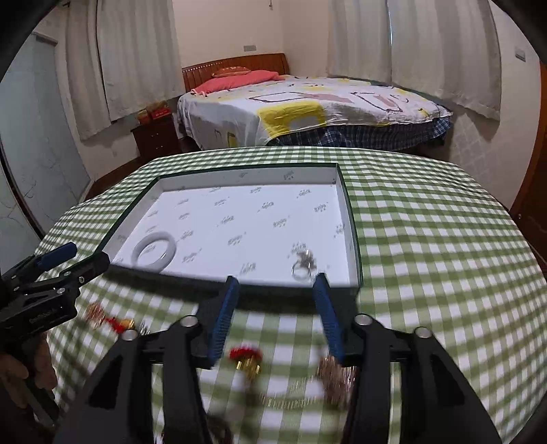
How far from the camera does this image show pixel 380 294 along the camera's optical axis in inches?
7.01

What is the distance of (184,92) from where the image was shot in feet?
5.990

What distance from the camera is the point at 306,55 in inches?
73.58

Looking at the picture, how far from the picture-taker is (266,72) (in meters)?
1.825

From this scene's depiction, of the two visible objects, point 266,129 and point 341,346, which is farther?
point 266,129

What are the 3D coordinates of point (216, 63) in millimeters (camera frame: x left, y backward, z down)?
(712, -1838, -1962)

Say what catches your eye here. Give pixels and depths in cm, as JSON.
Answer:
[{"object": "red-tasselled gold charm", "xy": [246, 358], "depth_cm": 14.2}]

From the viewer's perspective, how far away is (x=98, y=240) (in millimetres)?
285

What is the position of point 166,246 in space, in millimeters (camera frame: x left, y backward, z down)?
(149, -255, 25)

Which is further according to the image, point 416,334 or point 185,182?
point 185,182

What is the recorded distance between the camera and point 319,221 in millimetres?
260

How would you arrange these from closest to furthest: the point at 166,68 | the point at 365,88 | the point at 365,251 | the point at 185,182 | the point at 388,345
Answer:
1. the point at 388,345
2. the point at 365,251
3. the point at 185,182
4. the point at 365,88
5. the point at 166,68

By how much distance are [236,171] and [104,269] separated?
25.0 centimetres

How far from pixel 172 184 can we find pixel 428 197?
0.460 m

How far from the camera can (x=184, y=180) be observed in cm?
35.1

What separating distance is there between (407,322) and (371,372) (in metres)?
0.143

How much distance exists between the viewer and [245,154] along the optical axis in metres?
0.494

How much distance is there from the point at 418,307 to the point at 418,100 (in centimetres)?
141.3
